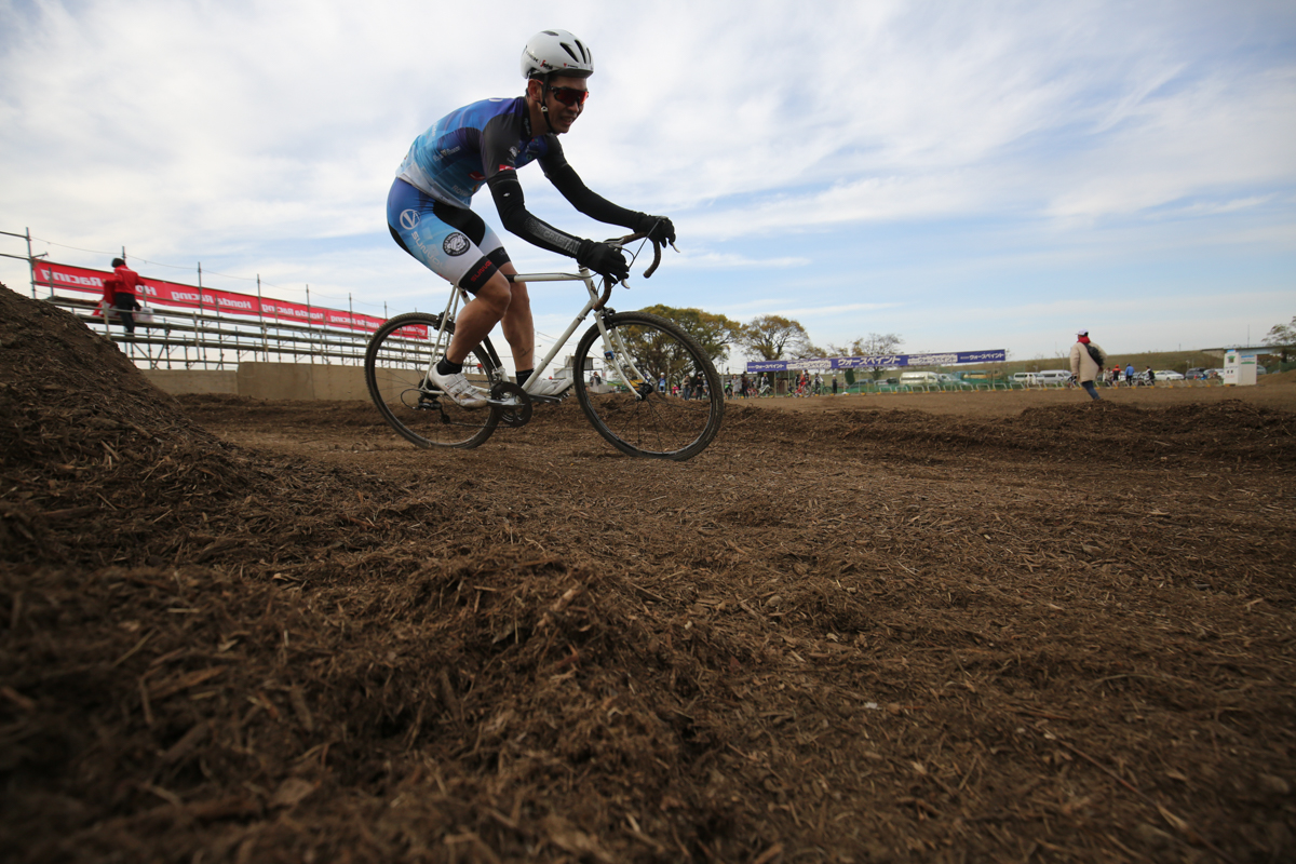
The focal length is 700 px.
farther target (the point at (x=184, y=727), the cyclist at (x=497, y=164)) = The cyclist at (x=497, y=164).
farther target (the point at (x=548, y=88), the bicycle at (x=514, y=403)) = The bicycle at (x=514, y=403).
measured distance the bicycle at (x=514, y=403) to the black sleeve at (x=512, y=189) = 3.2 ft.
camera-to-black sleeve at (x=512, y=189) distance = 9.8 ft.
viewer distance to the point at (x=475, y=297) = 10.3 ft.
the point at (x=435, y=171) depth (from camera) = 9.9 ft.
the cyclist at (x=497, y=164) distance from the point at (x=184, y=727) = 7.9 ft.
